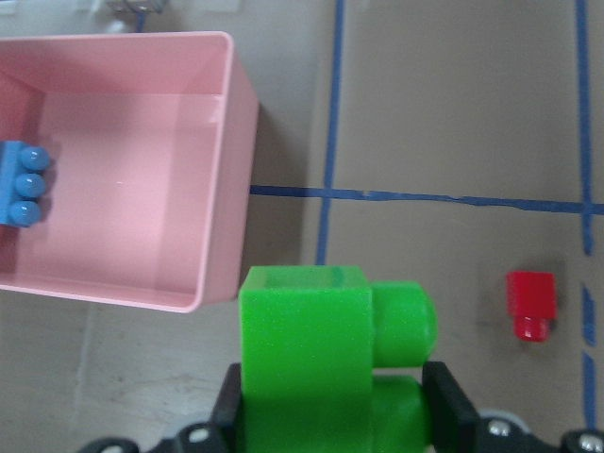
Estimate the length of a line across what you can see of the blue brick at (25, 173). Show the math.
Actual size ≈ 9.5 cm
Edges: (25, 143), (25, 226)
Size in pixels = 226 − 143 = 83 px
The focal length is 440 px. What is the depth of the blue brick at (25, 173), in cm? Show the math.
Distance = focal length × actual size / size in pixels = 440 × 9.5 / 83 = 50.4 cm
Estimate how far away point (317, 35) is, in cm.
47.6
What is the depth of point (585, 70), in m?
0.412
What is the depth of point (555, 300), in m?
0.357
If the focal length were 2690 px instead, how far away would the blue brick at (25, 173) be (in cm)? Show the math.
Distance = focal length × actual size / size in pixels = 2690 × 9.5 / 83 = 307.9 cm
